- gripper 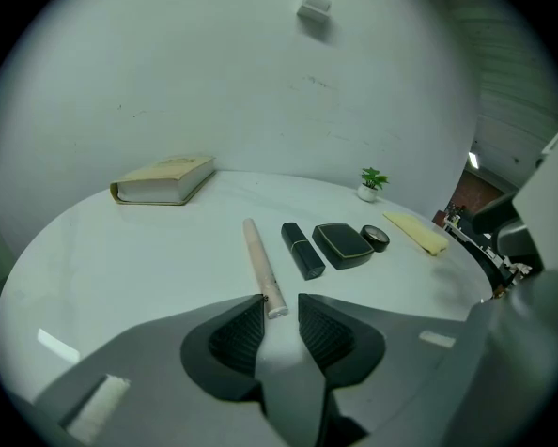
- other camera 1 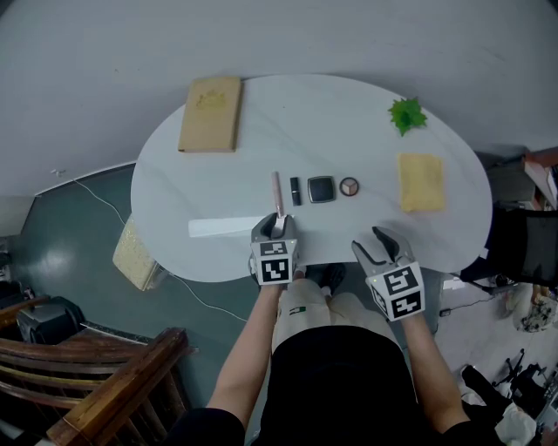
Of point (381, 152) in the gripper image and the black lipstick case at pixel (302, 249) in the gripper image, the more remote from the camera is point (381, 152) in the gripper image.
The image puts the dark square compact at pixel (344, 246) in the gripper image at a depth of 6.2 inches.
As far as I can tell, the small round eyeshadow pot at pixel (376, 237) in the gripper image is 7.6 inches from the camera.
